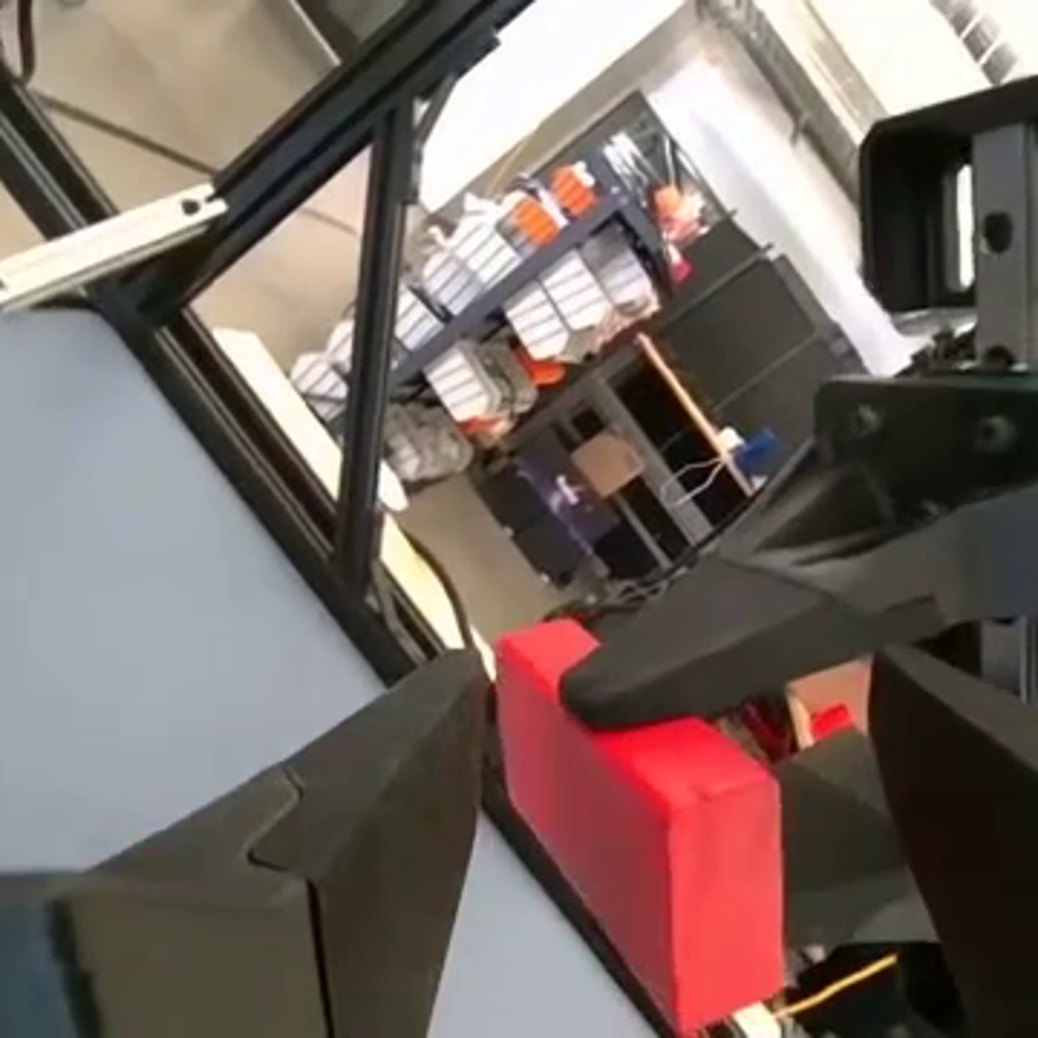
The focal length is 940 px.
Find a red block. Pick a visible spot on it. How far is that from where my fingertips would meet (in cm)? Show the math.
Where the fingertips would meet: pixel (676, 683), depth ≈ 10.9 cm
Red block: pixel (650, 803), depth ≈ 9.9 cm
Forward = object depth − fingertip depth = 9.9 − 10.9 = -1.0 cm
Right of the fingertips ≈ -0.4 cm
Down from the fingertips ≈ 1.1 cm
Total distance = √(forward² + right² + down²) = √((-1.0)² + (-0.4)² + 1.1²) = 1.5 cm
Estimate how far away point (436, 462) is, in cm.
302.3
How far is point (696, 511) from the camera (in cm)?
401.1
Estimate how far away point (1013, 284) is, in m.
0.141
